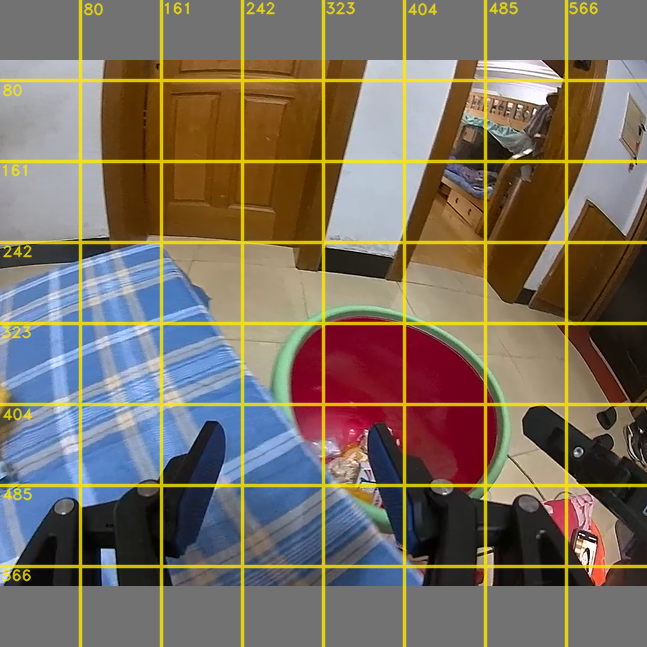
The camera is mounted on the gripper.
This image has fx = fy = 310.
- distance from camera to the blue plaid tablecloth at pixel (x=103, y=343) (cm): 21
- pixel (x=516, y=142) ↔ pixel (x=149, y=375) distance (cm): 364
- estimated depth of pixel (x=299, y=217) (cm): 142
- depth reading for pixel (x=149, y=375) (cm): 20
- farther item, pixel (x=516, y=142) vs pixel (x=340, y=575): pixel (x=516, y=142)
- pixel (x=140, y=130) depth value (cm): 99
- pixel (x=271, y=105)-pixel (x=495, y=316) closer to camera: pixel (x=271, y=105)
